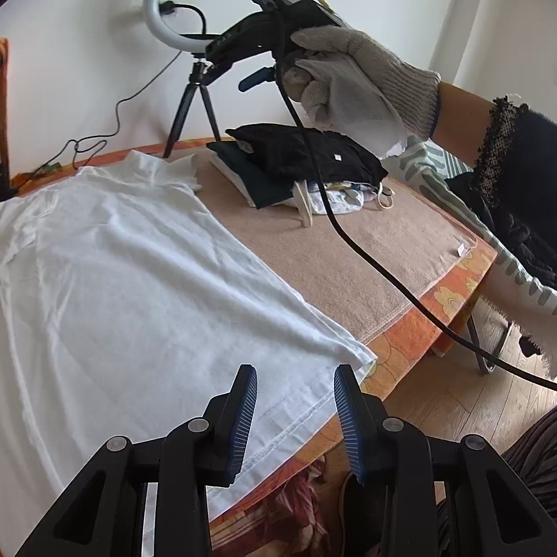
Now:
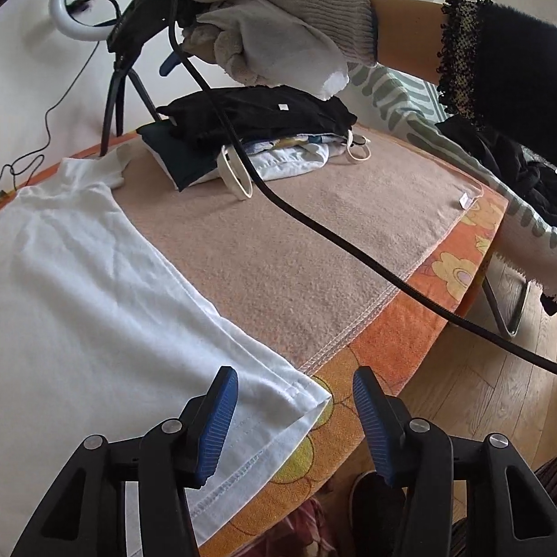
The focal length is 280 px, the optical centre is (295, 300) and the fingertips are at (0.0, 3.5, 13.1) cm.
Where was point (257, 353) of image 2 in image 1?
[333, 327]
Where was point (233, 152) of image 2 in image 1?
[304, 188]
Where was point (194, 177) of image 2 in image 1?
[271, 201]
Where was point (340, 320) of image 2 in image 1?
[378, 317]
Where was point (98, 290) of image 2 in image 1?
[204, 271]
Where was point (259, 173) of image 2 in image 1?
[316, 207]
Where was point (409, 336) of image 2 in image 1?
[419, 333]
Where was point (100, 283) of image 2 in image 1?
[205, 266]
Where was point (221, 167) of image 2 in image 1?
[297, 198]
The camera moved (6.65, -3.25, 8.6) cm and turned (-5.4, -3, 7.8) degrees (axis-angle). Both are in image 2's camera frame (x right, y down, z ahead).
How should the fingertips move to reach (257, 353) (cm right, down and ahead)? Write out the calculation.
Same point in image 1: (333, 327)
Lens distortion: small
With the camera's turn undone = (333, 327) rotated by (5.4, 3, -7.8) degrees = (349, 294)
Parallax in x = 349 - 257 = 92 px
Pixels from centre = 349 - 295 = 54 px
Depth = (focal length · move right - pixels from centre · move ahead) / parallax = (280 · 6.65 - 54 · 8.6) / 92 = (1862 - 464.4) / 92 = 1397.6 / 92 = 15.2 cm
Right of the camera = (x - centre x) · depth / focal length = (257 - 295) · 15.2 / 280 = -2.1 cm
Down from the camera = (y - centre y) · depth / focal length = (353 - 300) · 15.2 / 280 = 2.9 cm
Offset = (right, down, depth) - fingertips = (-2.1, 2.9, 15.2) - (0.0, 3.5, 13.1) = (-2.1, -0.6, 2.1) cm
If I closed now, would that point be between the fingertips? no
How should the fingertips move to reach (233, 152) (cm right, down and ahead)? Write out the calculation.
Same point in image 1: (304, 188)
Lens distortion: too large to triangulate
Estimated depth ≈ 23.7 cm
Right of the camera ≈ -6.0 cm
Down from the camera ≈ -14.2 cm
Offset = (right, down, depth) - fingertips = (-6.0, -14.2, 23.7) - (0.0, 3.5, 13.1) = (-6.0, -17.7, 10.6) cm
If I closed now, would that point be between the fingertips? no
